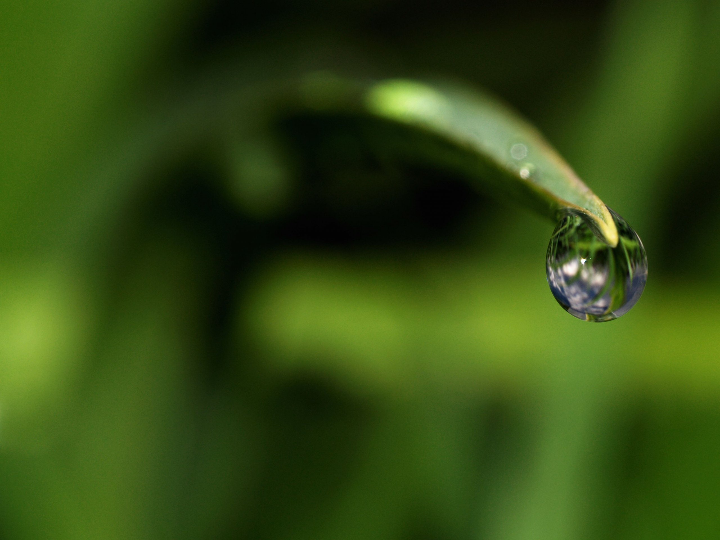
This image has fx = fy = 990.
Where along the depth axis is the tiny water bead at [594, 269], counting from the camera?
1. 3 cm 2. 2 cm
1
The curved green leaf — depth?
1. 2 cm 2. 4 cm
2
How long would a straight line from the spot at [42, 454] to the tiny water bead at [594, 269] be? No need to be exact.
3 cm
From this vantage point, how far off is the spot at [558, 183]?
1. 3 cm 2. 5 cm
1
Looking at this photo, what's the depth of the spot at [42, 454]?
1. 5 cm 2. 3 cm 3. 2 cm
1
Estimate how far from the lens the spot at [351, 107] is.
1. 5 cm 2. 10 cm
1
From the camera's point of view, is the spot at [200, 147] more than 2.1 cm away?
1. No 2. Yes
2
